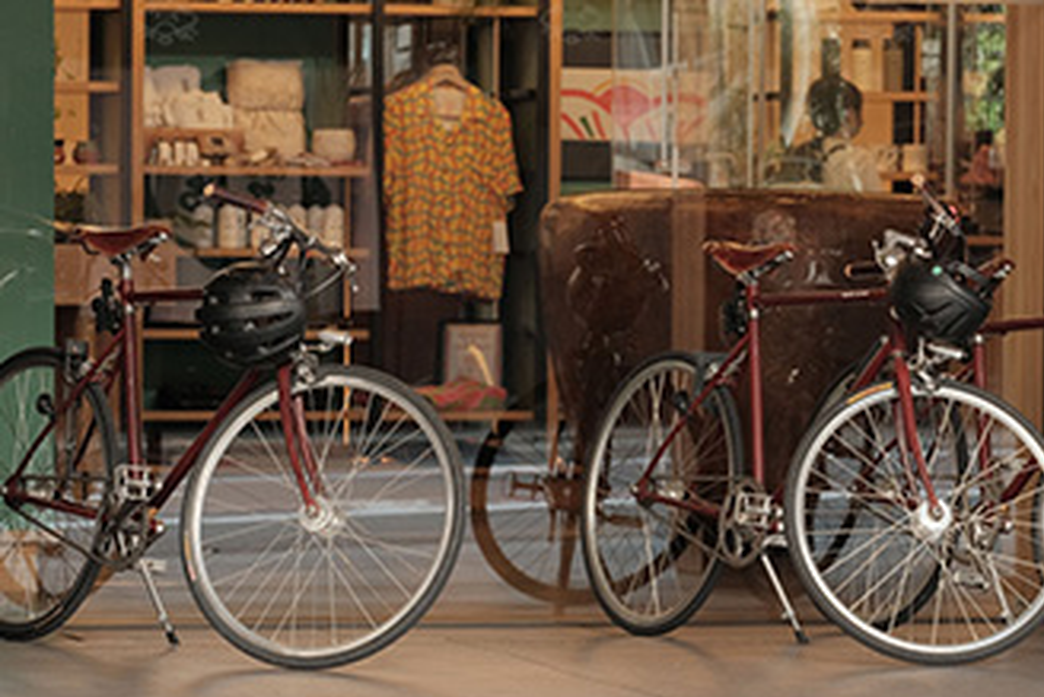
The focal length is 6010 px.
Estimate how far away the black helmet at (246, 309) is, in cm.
1258.3
